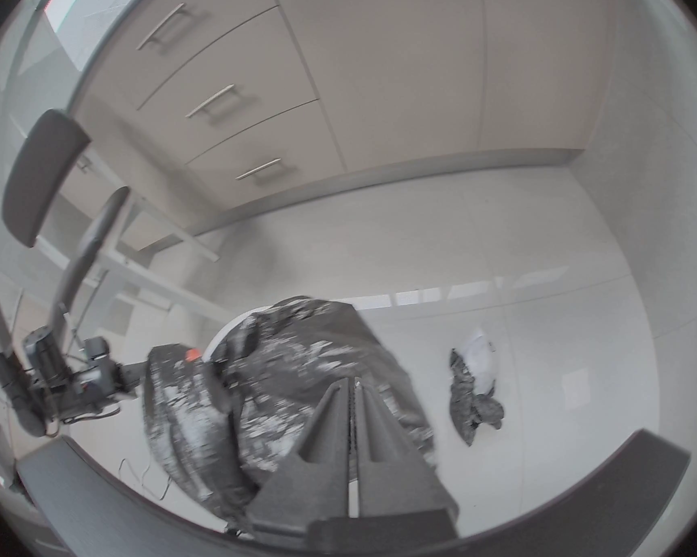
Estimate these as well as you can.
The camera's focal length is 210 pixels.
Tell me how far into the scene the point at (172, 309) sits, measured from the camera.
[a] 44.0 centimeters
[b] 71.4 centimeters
[b]
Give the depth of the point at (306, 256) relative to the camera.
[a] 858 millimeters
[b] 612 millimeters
[b]
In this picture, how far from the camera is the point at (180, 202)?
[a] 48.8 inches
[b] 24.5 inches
[b]
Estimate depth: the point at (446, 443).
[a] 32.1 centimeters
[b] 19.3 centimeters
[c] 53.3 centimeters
[a]
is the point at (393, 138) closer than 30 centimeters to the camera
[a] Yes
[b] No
[b]
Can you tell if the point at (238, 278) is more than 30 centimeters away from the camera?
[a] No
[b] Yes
[b]
